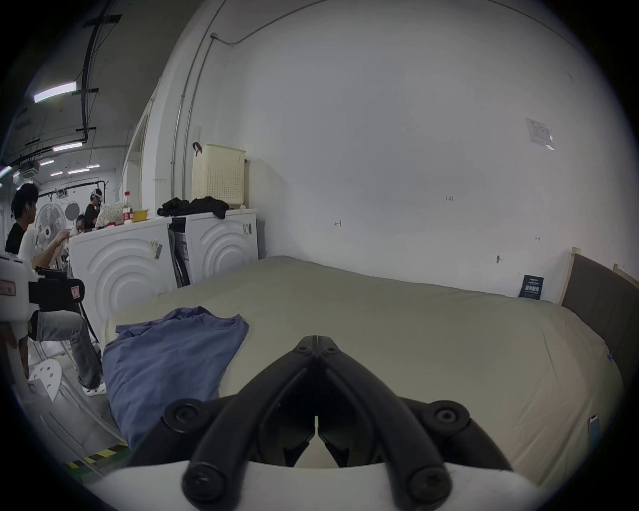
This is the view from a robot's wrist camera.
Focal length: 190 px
Input: Depth of the spot at (309, 102) from the viewer? Give it in centimeters.
Output: approximately 104.2 cm
Input: Distance to the spot at (303, 267) exceeds distance to the spot at (360, 330) by how much? Give it in centimeters.
Output: approximately 55.2 cm
Input: delta depth the spot at (197, 121) vs the spot at (263, 267)? Give it in centimeters.
Output: approximately 28.1 cm
Input: Report the depth value at the spot at (173, 161). Give it in centimeters.
Output: approximately 128.0 cm
Input: distance from camera to the spot at (220, 385)? Give it in centimeters.
Output: approximately 31.1 cm
Input: Based on this photo, what's the distance between the spot at (263, 267) and the spot at (197, 121)? Give it in centimeters.
Output: approximately 174.0 cm
